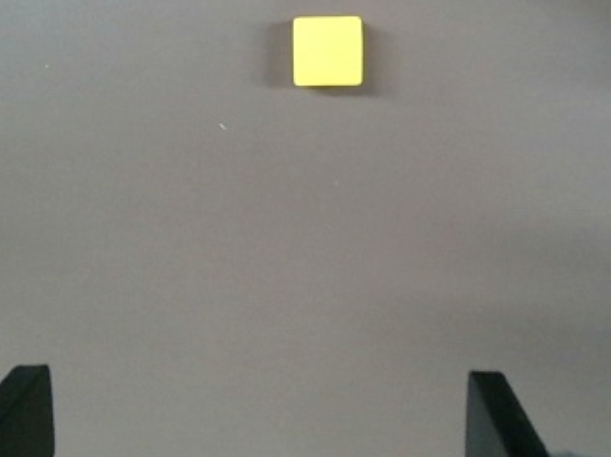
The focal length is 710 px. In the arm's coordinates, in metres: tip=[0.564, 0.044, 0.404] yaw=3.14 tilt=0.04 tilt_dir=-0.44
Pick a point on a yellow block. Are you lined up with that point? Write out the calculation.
Yellow block: pixel (327, 42)
Where the gripper would land: (315, 156)
Offset right in the picture ≈ 0.012 m
Offset up in the picture ≈ 0.089 m
Picture right, in the arm's axes = (cos(yaw), sin(yaw)) = (cos(3.14), sin(3.14)) = (-1.000, 0.002)
Picture up, in the arm's axes = (-sin(yaw), cos(yaw)) = (-0.002, -1.000)
Move = offset right · picture right + offset up · picture up = 0.012 · (-1.000, 0.002) + 0.089 · (-0.002, -1.000) = (-0.012, -0.089) m
Target = tip + move = (0.564, 0.044) + (-0.012, -0.089) = (0.552, -0.045) m
Distance to move = √((-0.012)² + (-0.089)²) = 0.090 m
Lined up (within 0.02 m)? 0.090 ≥ 0.02, so no
